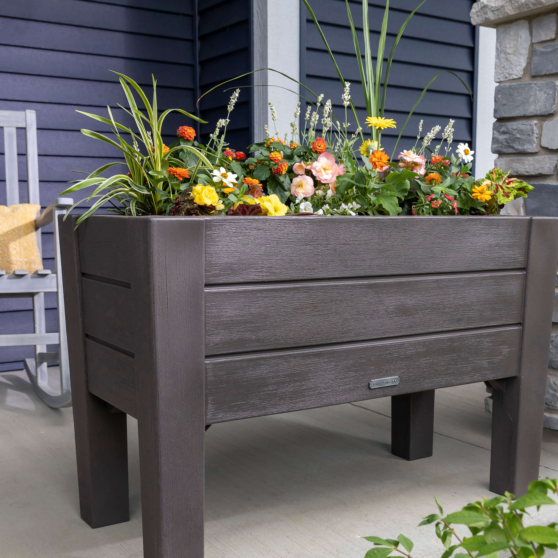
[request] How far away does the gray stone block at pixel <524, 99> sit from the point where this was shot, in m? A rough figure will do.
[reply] Roughly 2.9 metres
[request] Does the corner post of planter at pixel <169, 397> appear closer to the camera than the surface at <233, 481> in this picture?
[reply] Yes
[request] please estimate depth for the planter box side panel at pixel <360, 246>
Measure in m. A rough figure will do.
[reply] Roughly 2.2 metres
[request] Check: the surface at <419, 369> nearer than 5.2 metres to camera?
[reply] Yes
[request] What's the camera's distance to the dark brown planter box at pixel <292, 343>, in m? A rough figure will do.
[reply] Roughly 2.1 metres
